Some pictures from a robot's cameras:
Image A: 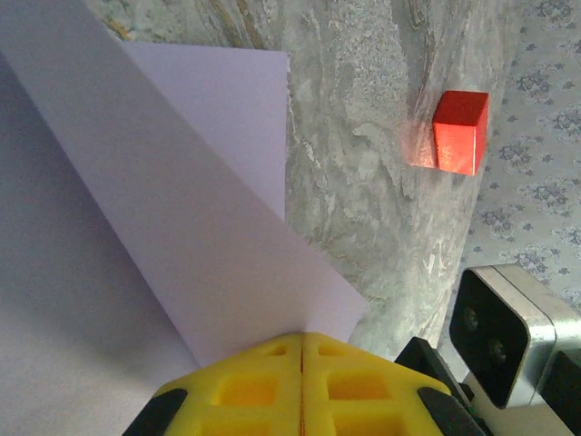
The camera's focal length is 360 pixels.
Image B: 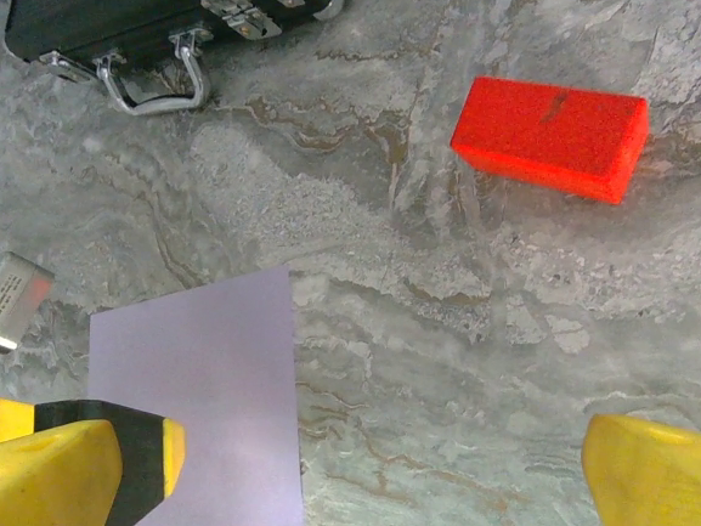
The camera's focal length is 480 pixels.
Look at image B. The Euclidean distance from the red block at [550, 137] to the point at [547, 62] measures 56 mm.
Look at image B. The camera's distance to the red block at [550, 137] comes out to 162 mm.
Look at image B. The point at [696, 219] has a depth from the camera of 161 mm.
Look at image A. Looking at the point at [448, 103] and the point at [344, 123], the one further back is the point at [448, 103].
